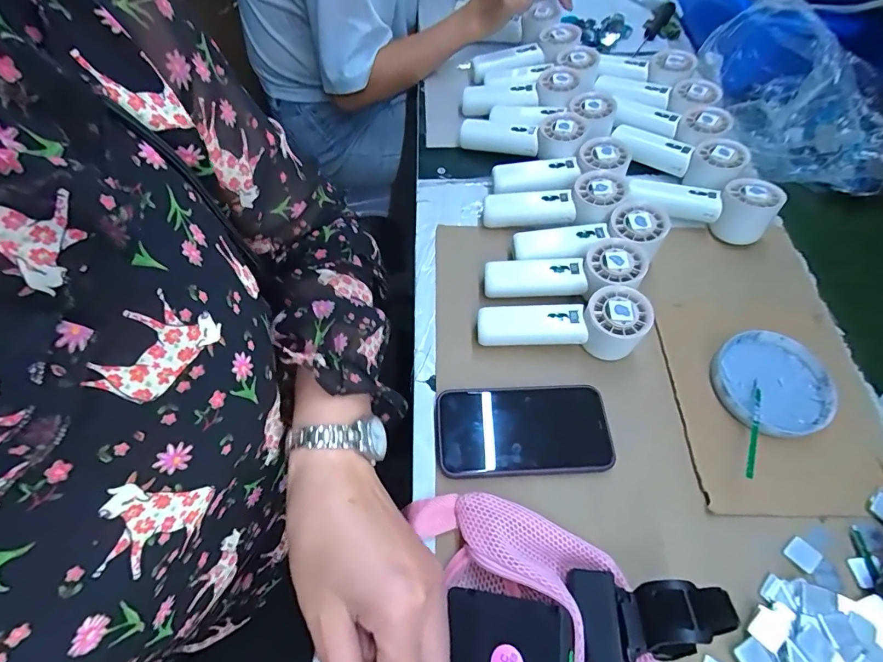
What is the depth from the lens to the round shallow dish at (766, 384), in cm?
40.6
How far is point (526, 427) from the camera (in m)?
0.375
